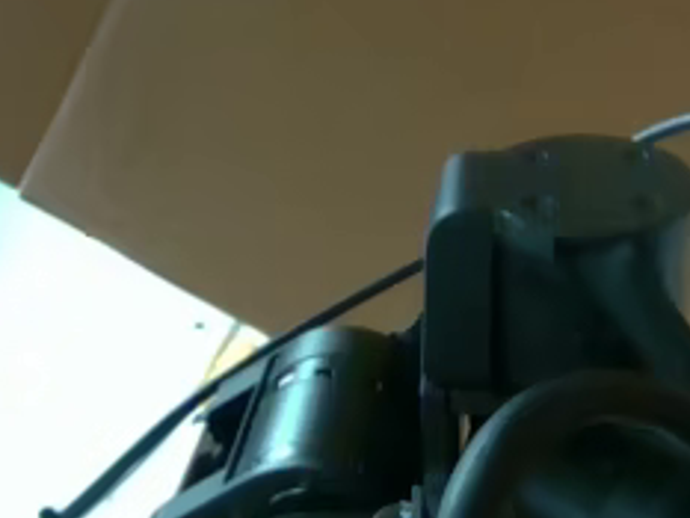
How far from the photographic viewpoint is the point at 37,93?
0.903 m

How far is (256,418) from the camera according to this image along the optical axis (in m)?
0.290

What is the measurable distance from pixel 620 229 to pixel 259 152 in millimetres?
700

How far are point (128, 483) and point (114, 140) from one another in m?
0.636

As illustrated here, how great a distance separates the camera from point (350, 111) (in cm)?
88.2

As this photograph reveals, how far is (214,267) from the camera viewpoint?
0.953 m

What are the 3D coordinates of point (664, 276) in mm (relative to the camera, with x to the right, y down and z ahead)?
(78, 4, 229)

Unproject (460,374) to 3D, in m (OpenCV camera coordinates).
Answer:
(0.031, 0.030, 0.255)

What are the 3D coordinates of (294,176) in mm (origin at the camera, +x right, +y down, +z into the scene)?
(-45, -78, 909)

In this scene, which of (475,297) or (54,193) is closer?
(475,297)

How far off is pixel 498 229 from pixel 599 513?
0.080m

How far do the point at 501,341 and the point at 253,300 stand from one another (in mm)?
723

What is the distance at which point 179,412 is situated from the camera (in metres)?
0.326

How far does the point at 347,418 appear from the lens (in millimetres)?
278

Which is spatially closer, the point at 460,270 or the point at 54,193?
the point at 460,270

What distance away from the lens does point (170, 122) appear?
2.958 ft

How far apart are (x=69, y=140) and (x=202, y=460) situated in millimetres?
675

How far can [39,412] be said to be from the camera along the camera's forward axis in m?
2.189

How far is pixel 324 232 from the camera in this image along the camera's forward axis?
3.039 feet
